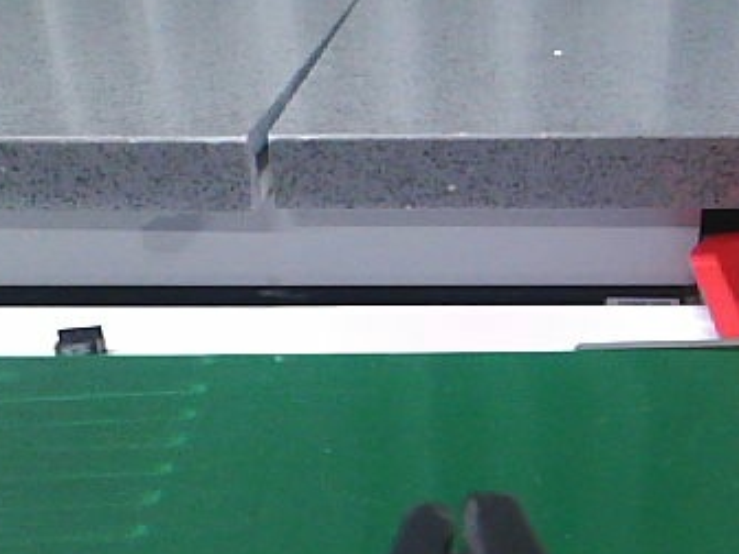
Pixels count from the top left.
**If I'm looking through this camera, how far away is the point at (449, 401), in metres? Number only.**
0.356

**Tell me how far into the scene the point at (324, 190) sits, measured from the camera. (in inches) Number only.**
21.3

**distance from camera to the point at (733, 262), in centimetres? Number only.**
53.8

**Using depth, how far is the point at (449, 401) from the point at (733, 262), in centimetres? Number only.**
24.6

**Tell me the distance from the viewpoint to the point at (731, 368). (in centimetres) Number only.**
36.1

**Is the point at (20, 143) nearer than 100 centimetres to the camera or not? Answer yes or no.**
yes

